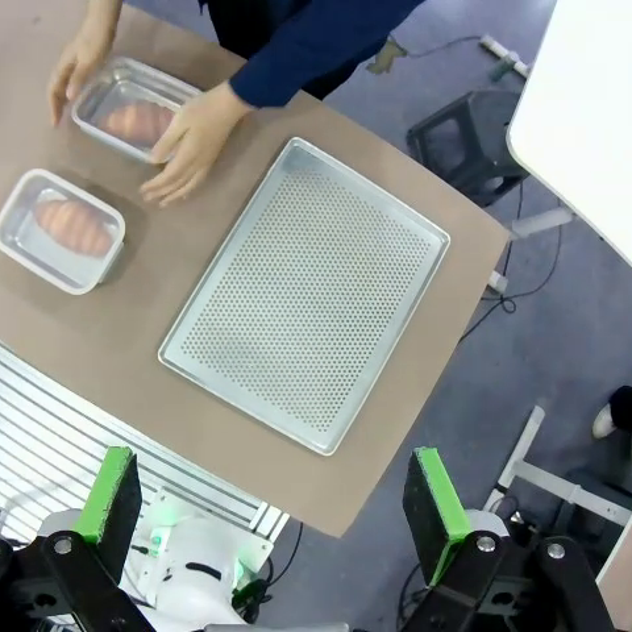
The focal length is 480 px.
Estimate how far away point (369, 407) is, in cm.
73.0
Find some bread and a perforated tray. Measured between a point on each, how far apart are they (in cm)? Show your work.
Bread: pixel (73, 223), depth ≈ 64.5 cm
Perforated tray: pixel (289, 328), depth ≈ 71.7 cm
Difference in the image plane ≈ 35.1 cm
Depth difference = 71.7 - 64.5 = 7.2 cm
Distance = √(difference in the image plane² + depth difference²) = √(35.1² + 7.2²) = 35.8 cm
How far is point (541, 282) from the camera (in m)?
1.73
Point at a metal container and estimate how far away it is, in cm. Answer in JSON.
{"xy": [20, 237], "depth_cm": 67.1}
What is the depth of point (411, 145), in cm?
166.7
